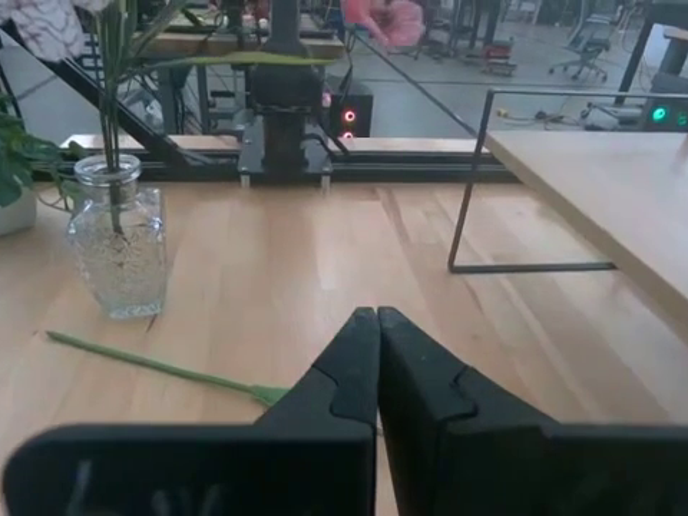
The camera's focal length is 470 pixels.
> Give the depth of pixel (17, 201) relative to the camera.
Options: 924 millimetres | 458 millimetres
458 millimetres
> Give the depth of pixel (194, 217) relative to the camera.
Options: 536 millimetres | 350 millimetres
536 millimetres
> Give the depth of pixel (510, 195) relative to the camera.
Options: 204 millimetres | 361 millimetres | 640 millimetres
640 millimetres
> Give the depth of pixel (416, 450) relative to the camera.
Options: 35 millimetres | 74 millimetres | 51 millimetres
74 millimetres
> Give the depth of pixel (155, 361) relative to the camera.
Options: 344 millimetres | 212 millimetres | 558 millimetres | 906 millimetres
344 millimetres
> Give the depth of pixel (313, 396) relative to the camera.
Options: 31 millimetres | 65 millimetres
65 millimetres
